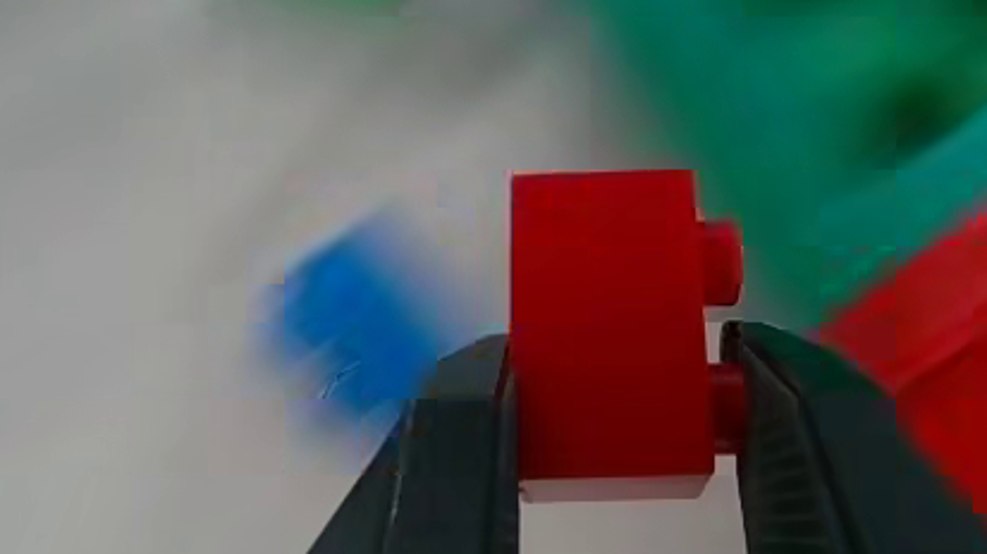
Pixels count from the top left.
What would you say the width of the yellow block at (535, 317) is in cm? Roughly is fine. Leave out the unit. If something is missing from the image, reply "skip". skip
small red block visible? Yes
